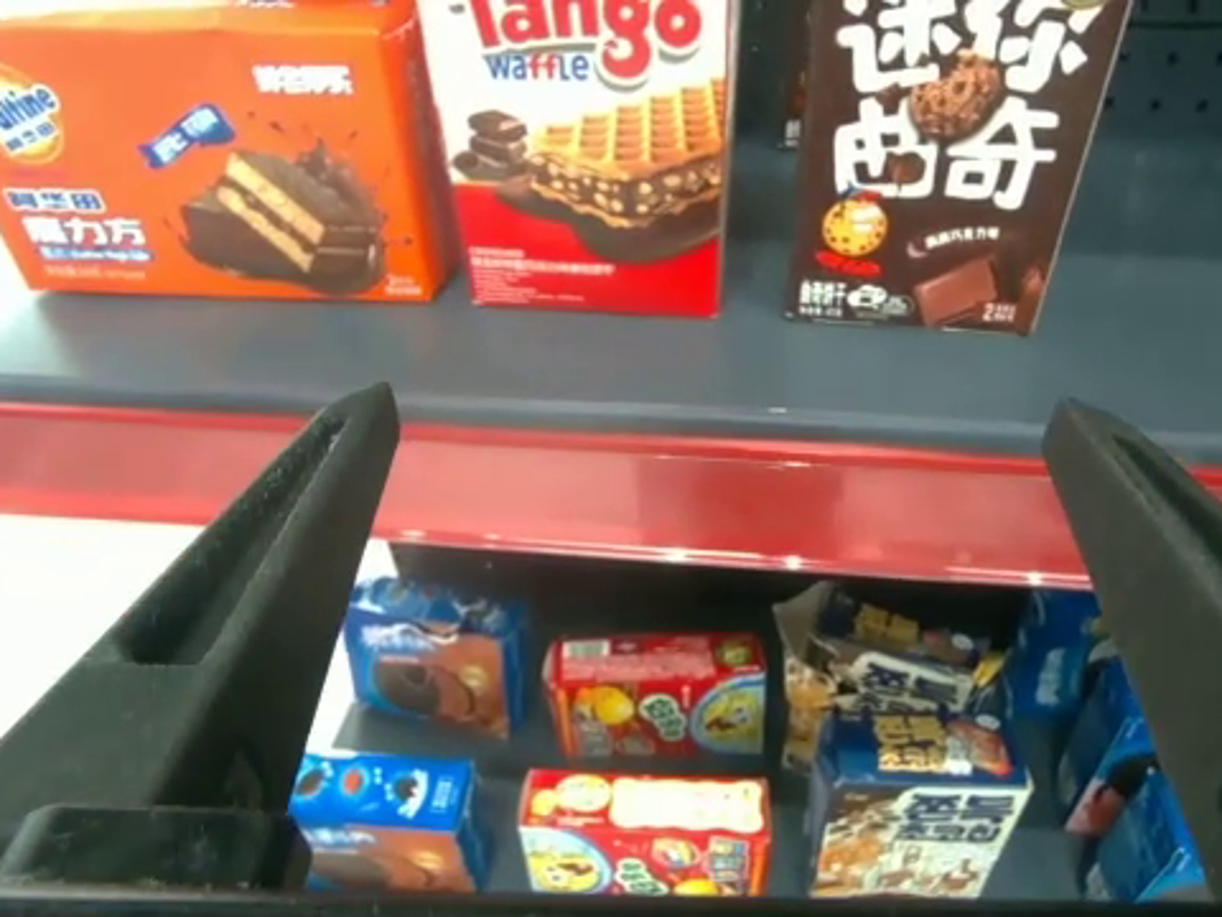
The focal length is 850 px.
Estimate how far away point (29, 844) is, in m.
0.061
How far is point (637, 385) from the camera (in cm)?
28.7
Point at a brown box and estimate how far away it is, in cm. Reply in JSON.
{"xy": [948, 154], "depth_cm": 27.4}
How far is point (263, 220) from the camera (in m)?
0.315
